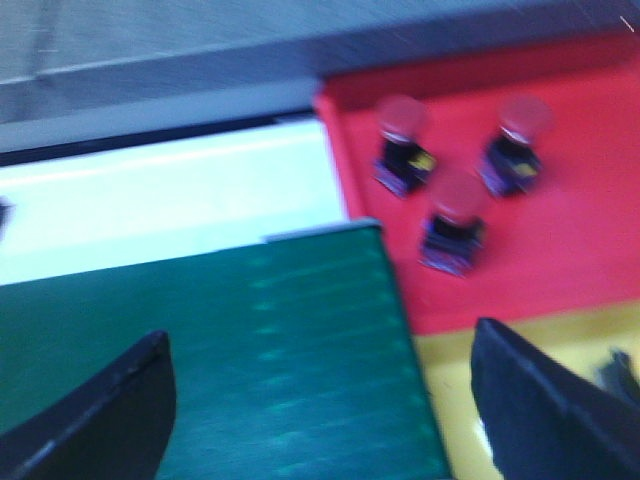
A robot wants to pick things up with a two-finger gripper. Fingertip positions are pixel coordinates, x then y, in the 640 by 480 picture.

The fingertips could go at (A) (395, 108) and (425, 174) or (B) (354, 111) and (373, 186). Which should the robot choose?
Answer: A

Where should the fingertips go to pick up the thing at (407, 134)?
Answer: [[372, 176], [435, 115]]

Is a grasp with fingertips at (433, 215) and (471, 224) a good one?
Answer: No

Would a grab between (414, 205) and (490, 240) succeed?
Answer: Yes

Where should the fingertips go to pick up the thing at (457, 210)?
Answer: [[410, 208], [496, 231]]

